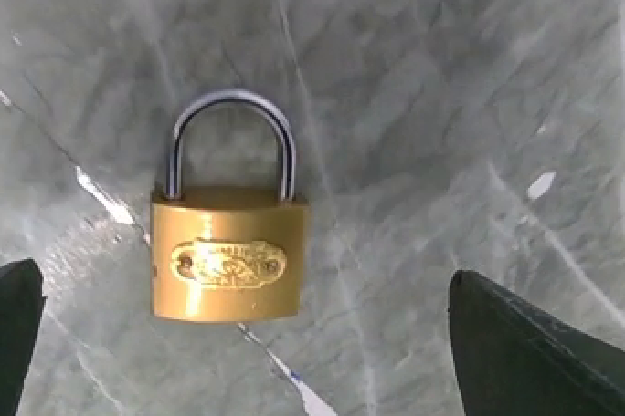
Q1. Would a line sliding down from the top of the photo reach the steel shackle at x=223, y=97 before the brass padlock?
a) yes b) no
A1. a

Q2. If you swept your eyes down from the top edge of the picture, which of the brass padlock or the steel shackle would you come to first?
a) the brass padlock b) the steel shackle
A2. b

